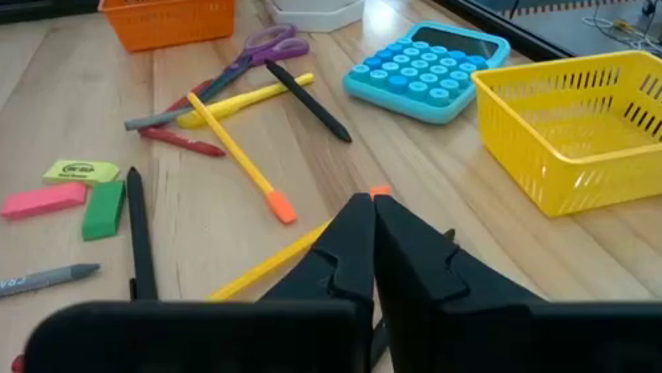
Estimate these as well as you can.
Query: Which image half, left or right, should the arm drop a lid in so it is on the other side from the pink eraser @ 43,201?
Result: right
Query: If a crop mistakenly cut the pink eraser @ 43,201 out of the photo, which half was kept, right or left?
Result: right
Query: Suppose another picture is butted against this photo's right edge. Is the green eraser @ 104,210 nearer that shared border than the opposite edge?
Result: no
